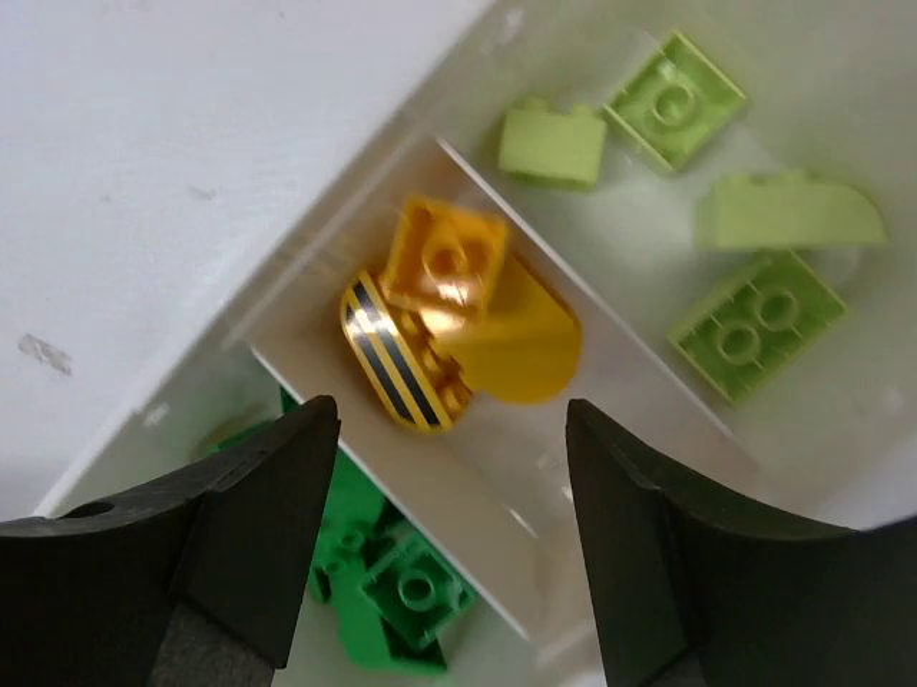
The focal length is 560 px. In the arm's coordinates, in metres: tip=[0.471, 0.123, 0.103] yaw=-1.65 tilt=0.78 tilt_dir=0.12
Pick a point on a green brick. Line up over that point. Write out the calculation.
Green brick: at (552, 149)
Spot straight below the gripper: (479, 382)
Gap right in the picture ≈ 0.023 m
Gap up in the picture ≈ 0.076 m
Picture right, in the arm's axes = (cos(yaw), sin(yaw)) = (cos(-1.65), sin(-1.65)) = (-0.079, -0.997)
Picture up, in the arm's axes = (-sin(yaw), cos(yaw)) = (0.997, -0.079)
Move = gap right × picture right + gap up × picture up = 0.023 × (-0.079, -0.997) + 0.076 × (0.997, -0.079) = (0.074, -0.029) m
Goal = tip + move = (0.471, 0.123) + (0.074, -0.029) = (0.545, 0.094) m
Distance to move = √(0.074² + (-0.029)²) = 0.079 m
Already lined up (within 0.02 m)? 0.079 ≥ 0.02, so no
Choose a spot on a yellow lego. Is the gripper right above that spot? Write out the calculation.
Yellow lego: at (447, 256)
Spot straight below the gripper: (479, 382)
Gap right in the picture ≈ -0.006 m
Gap up in the picture ≈ 0.042 m
Picture right, in the arm's axes = (cos(yaw), sin(yaw)) = (cos(-1.65), sin(-1.65)) = (-0.079, -0.997)
Picture up, in the arm's axes = (-sin(yaw), cos(yaw)) = (0.997, -0.079)
Move = gap right × picture right + gap up × picture up = -0.006 × (-0.079, -0.997) + 0.042 × (0.997, -0.079) = (0.042, 0.003) m
Goal = tip + move = (0.471, 0.123) + (0.042, 0.003) = (0.513, 0.126) m
Distance to move = √(0.042² + 0.003²) = 0.042 m
Lined up (within 0.02 m)? 0.042 ≥ 0.02, so no
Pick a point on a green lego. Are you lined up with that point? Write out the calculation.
Green lego: at (765, 314)
Spot straight below the gripper: (479, 382)
Gap right in the picture ≈ 0.092 m
Gap up in the picture ≈ 0.024 m
Picture right, in the arm's axes = (cos(yaw), sin(yaw)) = (cos(-1.65), sin(-1.65)) = (-0.079, -0.997)
Picture up, in the arm's axes = (-sin(yaw), cos(yaw)) = (0.997, -0.079)
Move = gap right × picture right + gap up × picture up = 0.092 × (-0.079, -0.997) + 0.024 × (0.997, -0.079) = (0.017, -0.094) m
Goal = tip + move = (0.471, 0.123) + (0.017, -0.094) = (0.488, 0.029) m
Distance to move = √(0.017² + (-0.094)²) = 0.096 m
Lined up (within 0.02 m)? 0.096 ≥ 0.02, so no
